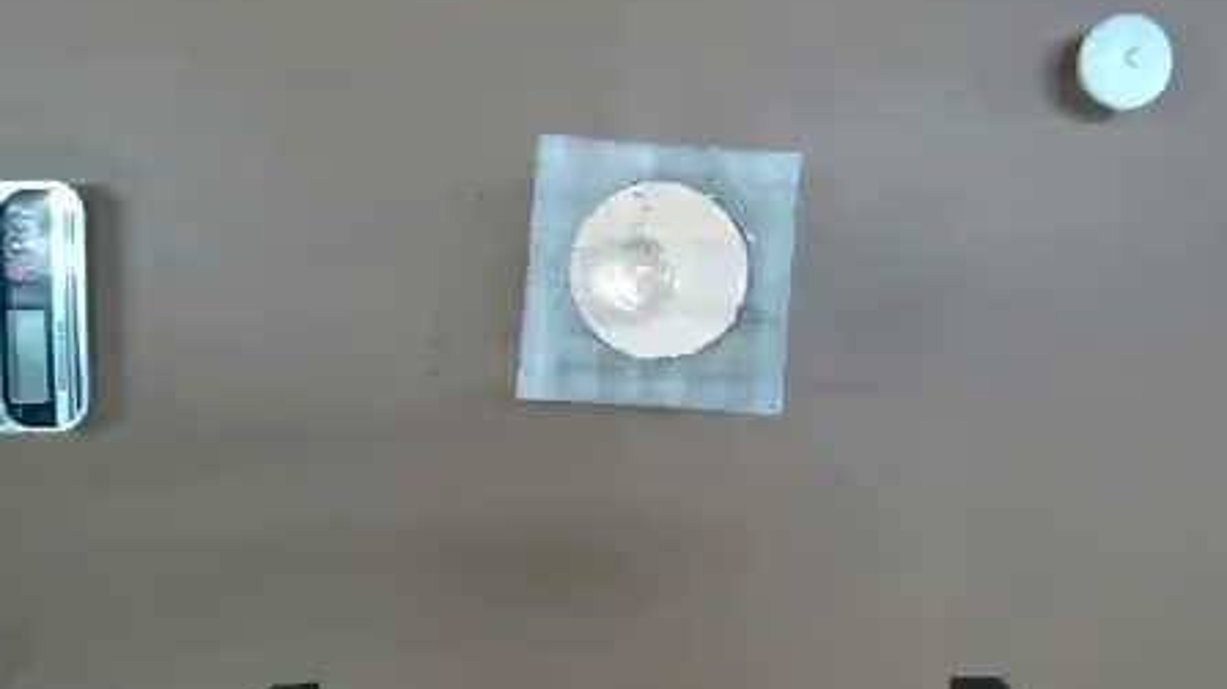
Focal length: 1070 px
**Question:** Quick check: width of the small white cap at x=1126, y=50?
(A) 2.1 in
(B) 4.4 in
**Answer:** (A) 2.1 in

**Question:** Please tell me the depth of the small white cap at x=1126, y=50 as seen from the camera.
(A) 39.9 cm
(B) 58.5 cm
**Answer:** (B) 58.5 cm

